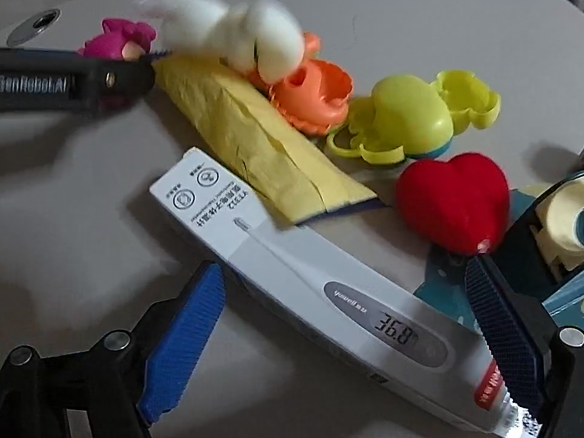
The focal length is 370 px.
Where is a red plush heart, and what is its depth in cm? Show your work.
Position in the image: (457, 202)
Opposite edges: (401, 214), (509, 197)
Span in pixels = sqrt((509 - 401)**2 + (214 - 197)**2) = 109 px
Actual span ~ 4.4 cm
Depth = focal length * actual span / span in pixels = 370 * 4.4 / 109 = 14.9 cm
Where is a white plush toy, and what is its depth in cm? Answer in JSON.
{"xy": [261, 36], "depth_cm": 14.1}
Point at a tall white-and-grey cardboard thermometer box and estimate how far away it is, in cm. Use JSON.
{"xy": [359, 315], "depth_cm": 10.4}
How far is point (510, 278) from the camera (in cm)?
13.5
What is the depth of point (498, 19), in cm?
29.8
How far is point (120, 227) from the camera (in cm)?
14.1
